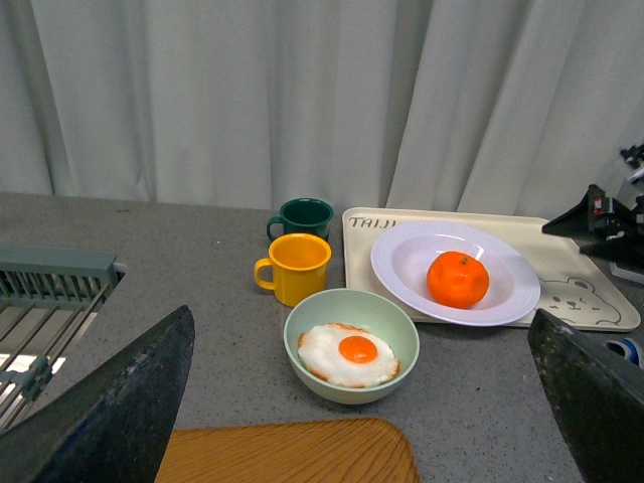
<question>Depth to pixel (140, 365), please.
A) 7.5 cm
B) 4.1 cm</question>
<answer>A) 7.5 cm</answer>
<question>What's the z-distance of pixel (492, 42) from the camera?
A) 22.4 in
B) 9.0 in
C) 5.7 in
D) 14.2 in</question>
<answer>A) 22.4 in</answer>
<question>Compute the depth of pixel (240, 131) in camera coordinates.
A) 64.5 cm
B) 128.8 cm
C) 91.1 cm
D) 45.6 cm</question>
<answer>A) 64.5 cm</answer>
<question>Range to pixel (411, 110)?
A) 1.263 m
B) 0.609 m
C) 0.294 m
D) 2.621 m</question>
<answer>B) 0.609 m</answer>
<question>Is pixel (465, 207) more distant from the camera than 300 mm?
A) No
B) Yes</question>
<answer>B) Yes</answer>
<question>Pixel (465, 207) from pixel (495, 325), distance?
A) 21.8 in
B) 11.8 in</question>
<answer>B) 11.8 in</answer>
